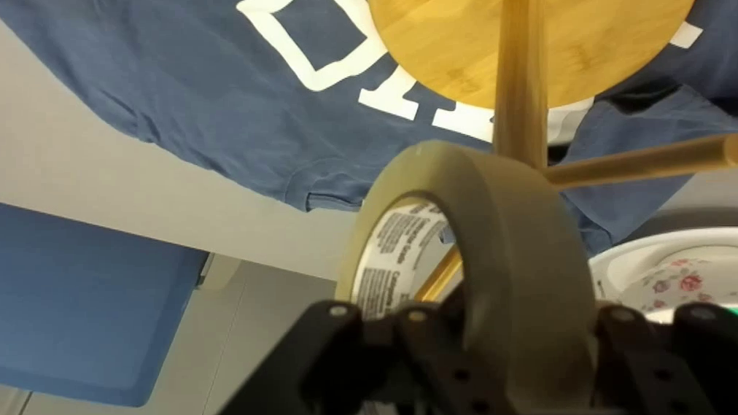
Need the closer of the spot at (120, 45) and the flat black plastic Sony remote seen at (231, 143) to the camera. No flat black plastic Sony remote visible
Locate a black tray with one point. No black tray visible
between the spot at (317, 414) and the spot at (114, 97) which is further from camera spot at (114, 97)
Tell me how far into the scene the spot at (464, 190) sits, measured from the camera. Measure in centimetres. 14.4
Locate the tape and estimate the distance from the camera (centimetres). (537, 251), 12.6 cm
